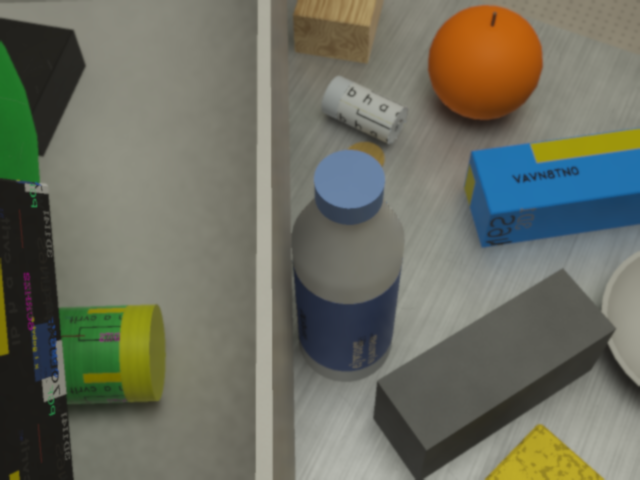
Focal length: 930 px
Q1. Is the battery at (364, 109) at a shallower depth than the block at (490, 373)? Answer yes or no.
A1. no

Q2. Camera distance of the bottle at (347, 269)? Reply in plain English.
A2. Close to 41.4 centimeters.

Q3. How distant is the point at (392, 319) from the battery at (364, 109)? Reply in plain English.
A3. Roughly 16.1 centimeters.

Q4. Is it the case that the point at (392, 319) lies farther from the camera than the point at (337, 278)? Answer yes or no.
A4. yes

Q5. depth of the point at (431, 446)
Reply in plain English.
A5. Roughly 44.1 centimeters.

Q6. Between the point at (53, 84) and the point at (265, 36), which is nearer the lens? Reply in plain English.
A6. It looks like the point at (265, 36) is nearer.

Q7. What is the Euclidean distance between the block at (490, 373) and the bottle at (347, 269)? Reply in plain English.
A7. Straight line: 10.0 centimeters.

